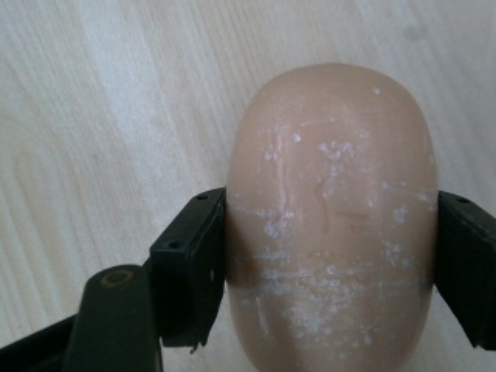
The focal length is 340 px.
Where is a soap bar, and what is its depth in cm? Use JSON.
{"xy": [332, 189], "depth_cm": 7.3}
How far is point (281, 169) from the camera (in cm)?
7.5
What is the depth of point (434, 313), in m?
0.122
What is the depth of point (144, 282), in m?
0.063
